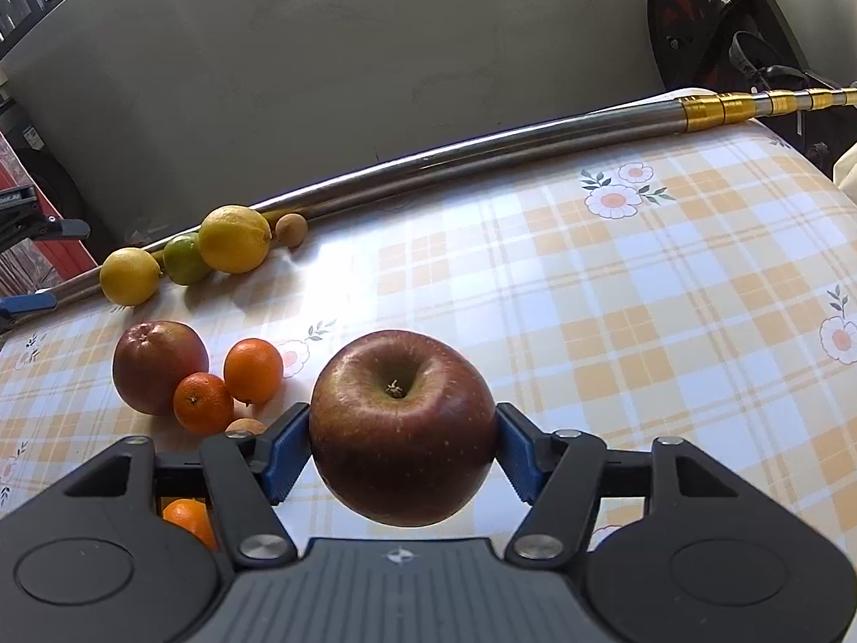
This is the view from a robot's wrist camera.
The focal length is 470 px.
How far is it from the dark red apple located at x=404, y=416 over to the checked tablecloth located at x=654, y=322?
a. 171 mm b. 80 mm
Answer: a
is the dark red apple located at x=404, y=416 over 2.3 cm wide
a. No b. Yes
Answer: b
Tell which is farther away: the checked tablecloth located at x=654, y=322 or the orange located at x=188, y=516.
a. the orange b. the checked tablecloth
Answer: b
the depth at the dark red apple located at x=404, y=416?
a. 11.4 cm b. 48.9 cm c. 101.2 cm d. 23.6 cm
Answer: a
